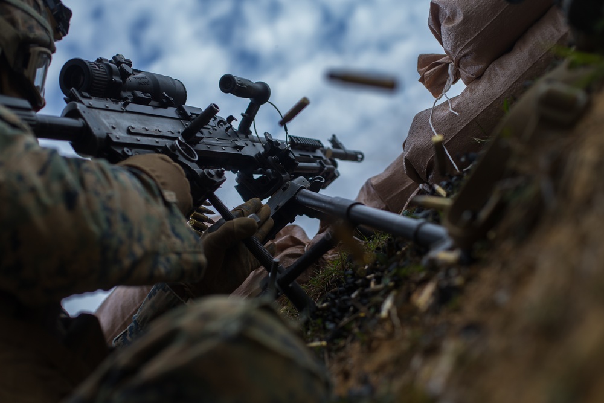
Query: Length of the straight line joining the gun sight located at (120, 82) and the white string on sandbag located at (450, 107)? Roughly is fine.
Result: About 2 ft, straight-line.
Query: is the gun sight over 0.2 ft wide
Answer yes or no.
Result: Yes
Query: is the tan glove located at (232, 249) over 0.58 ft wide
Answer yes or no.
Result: No
